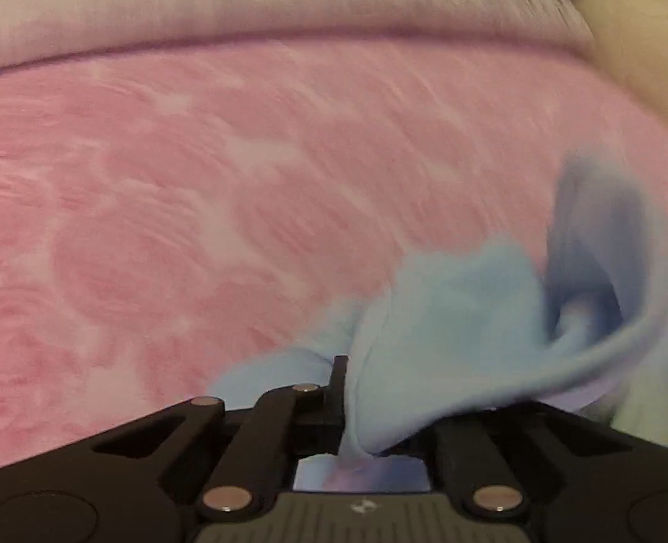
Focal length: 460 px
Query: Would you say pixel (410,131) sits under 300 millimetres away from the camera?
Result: No
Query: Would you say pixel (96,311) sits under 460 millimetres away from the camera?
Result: Yes
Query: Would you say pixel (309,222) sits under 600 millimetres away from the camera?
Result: Yes
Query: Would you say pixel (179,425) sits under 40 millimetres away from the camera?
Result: No
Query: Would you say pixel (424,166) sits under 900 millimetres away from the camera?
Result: Yes
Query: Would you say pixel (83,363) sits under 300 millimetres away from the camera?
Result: Yes
